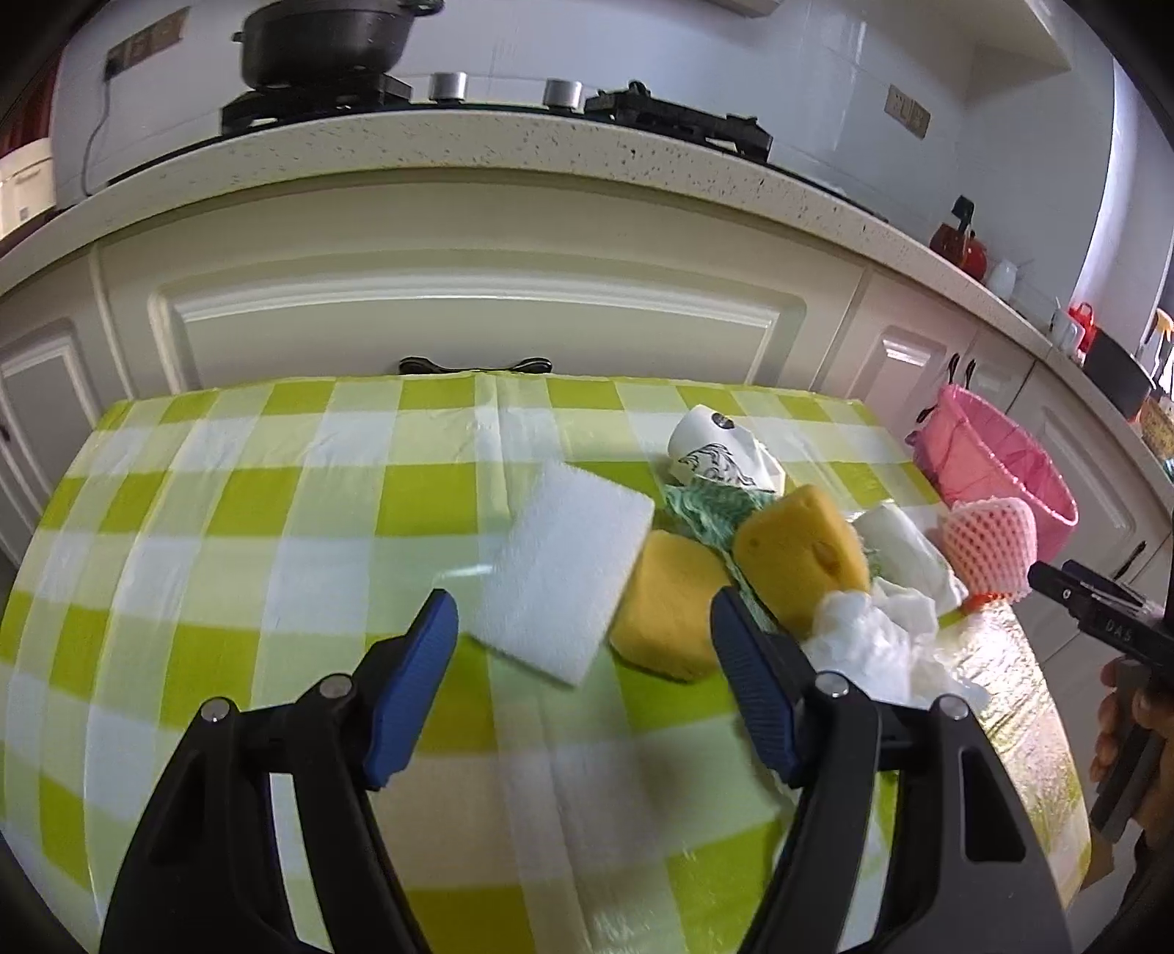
width of the white foam block at x=569, y=555 - 5 cm
the white foam block at x=569, y=555 maximum length - 8 cm
proximity winner the yellow sponge at x=662, y=617 vs the pink-lined trash bin at x=972, y=452 - the yellow sponge
Distance (the yellow sponge at x=662, y=617, the white foam block at x=569, y=555) - 5 cm
